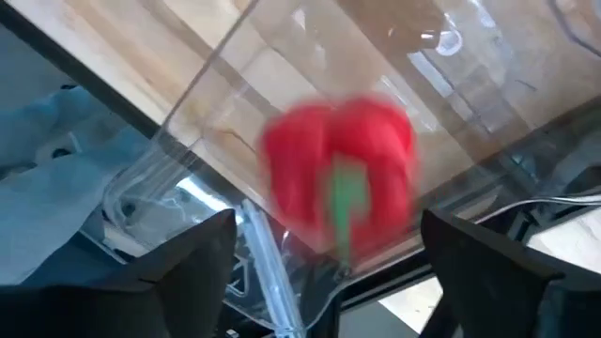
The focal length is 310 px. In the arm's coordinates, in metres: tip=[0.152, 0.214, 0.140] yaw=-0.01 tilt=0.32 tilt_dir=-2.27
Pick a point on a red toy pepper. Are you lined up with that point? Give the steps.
Red toy pepper: at (349, 139)
Where the gripper would land: (362, 83)
Gap right in the image ≈ 0.000 m
Gap up in the image ≈ 0.013 m (as if seen from straight overhead; perspective puts the point's pixel below the landing spot)
Image right, in the arm's axes = (cos(yaw), sin(yaw)) = (cos(-0.01), sin(-0.01)) = (1.000, -0.010)
Image up, in the arm's axes = (-sin(yaw), cos(yaw)) = (0.010, 1.000)
Move = gap right × image right + gap up × image up = 0.000 × (1.000, -0.010) + 0.013 × (0.010, 1.000) = (0.000, 0.013) m
Goal = tip + move = (0.152, 0.214) + (0.000, 0.013) = (0.152, 0.227) m
Length of the move = √(0.000² + 0.013²) = 0.013 m
Lined up (within 0.02 m)? 0.013 < 0.02, so yes
